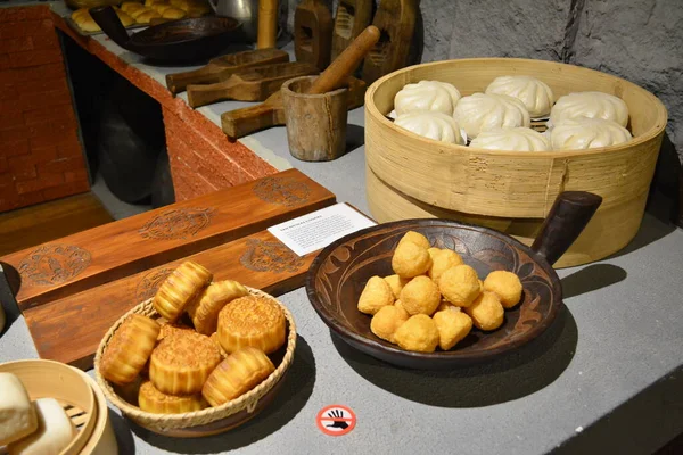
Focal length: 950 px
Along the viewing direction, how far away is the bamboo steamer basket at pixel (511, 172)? approx. 108.8 centimeters
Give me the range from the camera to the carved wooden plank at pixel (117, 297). approx. 111.5 centimeters
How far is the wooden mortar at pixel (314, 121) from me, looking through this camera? approx. 141.4 centimeters
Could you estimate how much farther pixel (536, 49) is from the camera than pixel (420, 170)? approx. 29.6 centimeters
